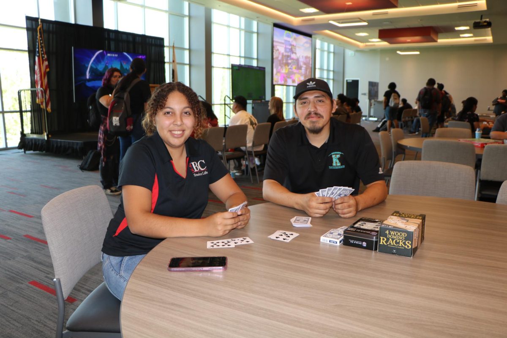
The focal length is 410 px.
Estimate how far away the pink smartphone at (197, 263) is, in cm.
124.6
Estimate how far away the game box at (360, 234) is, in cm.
143.0
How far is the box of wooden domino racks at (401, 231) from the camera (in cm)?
136.1
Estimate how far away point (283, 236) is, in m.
1.532
